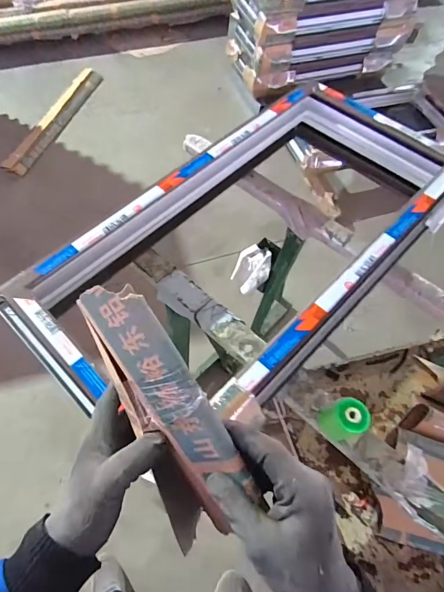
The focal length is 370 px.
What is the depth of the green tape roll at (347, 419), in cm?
65.8
